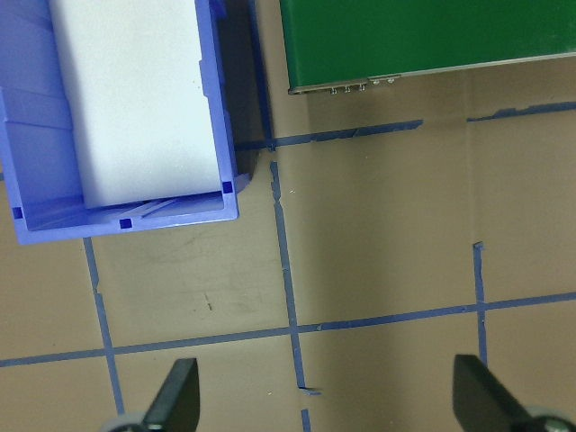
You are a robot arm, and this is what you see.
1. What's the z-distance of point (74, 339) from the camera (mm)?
536 mm
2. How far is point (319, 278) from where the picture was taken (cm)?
52.0 cm
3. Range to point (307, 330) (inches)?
20.9 in
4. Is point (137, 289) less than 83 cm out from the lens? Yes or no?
yes
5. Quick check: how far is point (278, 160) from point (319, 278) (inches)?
6.1 in
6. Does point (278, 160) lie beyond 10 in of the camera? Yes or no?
yes
